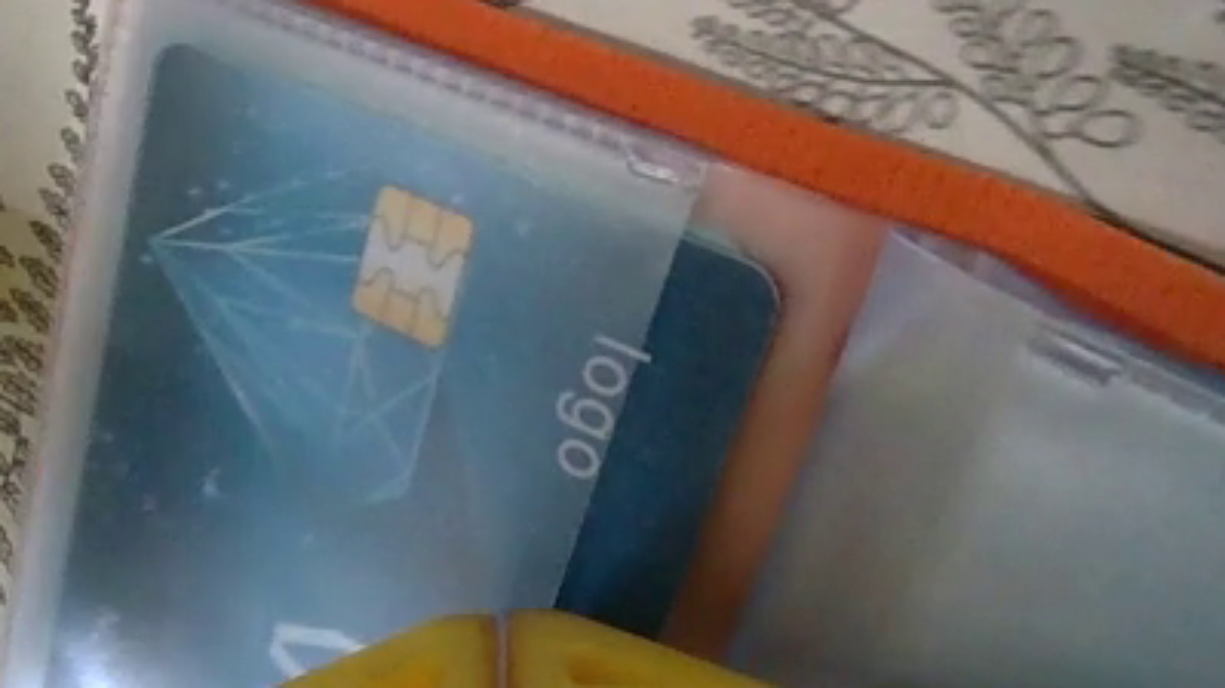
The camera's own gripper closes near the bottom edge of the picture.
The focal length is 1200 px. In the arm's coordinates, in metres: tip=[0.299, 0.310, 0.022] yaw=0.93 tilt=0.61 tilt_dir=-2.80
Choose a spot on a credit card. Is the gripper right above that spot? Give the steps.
Credit card: pixel (326, 370)
Where the gripper would land: (538, 639)
Offset right in the picture ≈ -0.019 m
Offset up in the picture ≈ 0.021 m
Picture right, in the arm's axes = (cos(yaw), sin(yaw)) = (cos(0.93), sin(0.93)) = (0.598, 0.802)
Picture up, in the arm's axes = (-sin(yaw), cos(yaw)) = (-0.802, 0.598)
Move = offset right * picture right + offset up * picture up = -0.019 * (0.598, 0.802) + 0.021 * (-0.802, 0.598) = (-0.028, -0.003) m
Goal = tip + move = (0.299, 0.310) + (-0.028, -0.003) = (0.271, 0.307) m
Distance to move = sqrt((-0.028)^2 + (-0.003)^2) = 0.028 m
Lined up (within 0.02 m)? 0.028 >= 0.02, so no
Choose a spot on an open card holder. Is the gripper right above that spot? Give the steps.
Open card holder: pixel (787, 161)
Where the gripper would land: (538, 639)
Offset right in the picture ≈ 0.020 m
Offset up in the picture ≈ 0.040 m
Picture right, in the arm's axes = (cos(yaw), sin(yaw)) = (cos(0.93), sin(0.93)) = (0.598, 0.802)
Picture up, in the arm's axes = (-sin(yaw), cos(yaw)) = (-0.802, 0.598)
Move = offset right * picture right + offset up * picture up = 0.020 * (0.598, 0.802) + 0.040 * (-0.802, 0.598) = (-0.020, 0.040) m
Goal = tip + move = (0.299, 0.310) + (-0.020, 0.040) = (0.279, 0.350) m
Distance to move = sqrt((-0.020)^2 + 0.040^2) = 0.045 m
Lined up (within 0.02 m)? 0.045 >= 0.02, so no
